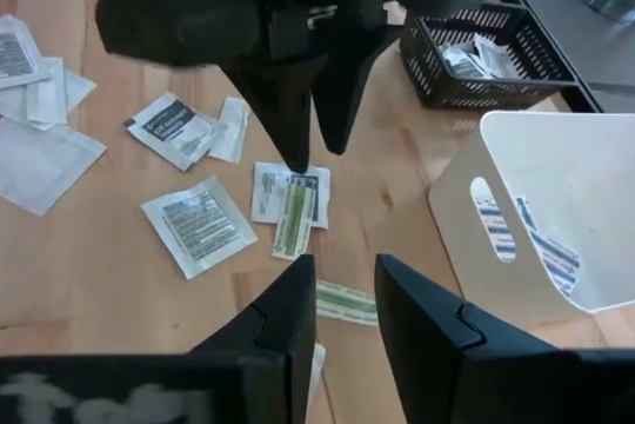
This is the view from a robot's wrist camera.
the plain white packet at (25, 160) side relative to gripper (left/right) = left
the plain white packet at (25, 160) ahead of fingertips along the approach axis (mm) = 136
